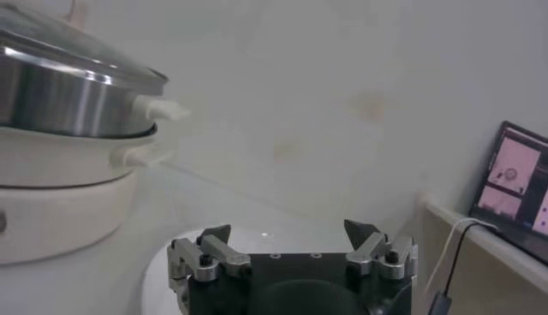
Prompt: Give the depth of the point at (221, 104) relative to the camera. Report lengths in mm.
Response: about 661 mm

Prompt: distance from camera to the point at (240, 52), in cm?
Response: about 64.3 cm

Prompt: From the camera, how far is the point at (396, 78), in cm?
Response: about 66.4 cm

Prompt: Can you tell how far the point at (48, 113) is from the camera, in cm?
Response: about 24.3 cm

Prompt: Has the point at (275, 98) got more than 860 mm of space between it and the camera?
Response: no

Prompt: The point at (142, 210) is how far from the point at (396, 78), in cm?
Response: about 61.2 cm

